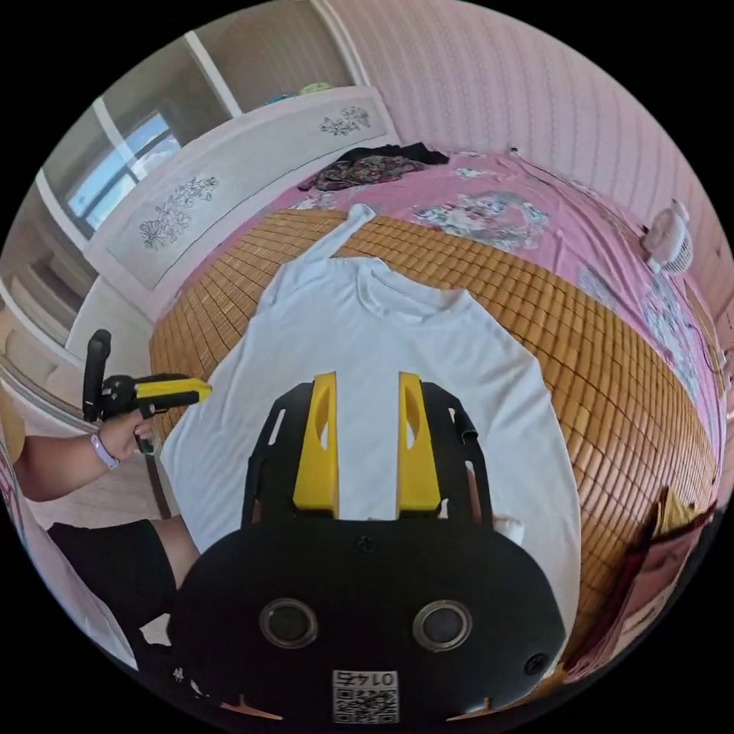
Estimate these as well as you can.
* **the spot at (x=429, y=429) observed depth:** 81 mm
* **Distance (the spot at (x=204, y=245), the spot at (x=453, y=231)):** 940 mm
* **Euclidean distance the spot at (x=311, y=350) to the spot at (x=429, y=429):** 270 mm
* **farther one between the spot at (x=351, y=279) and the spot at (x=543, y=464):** The spot at (x=351, y=279)
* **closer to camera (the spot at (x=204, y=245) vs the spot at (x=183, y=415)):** The spot at (x=183, y=415)
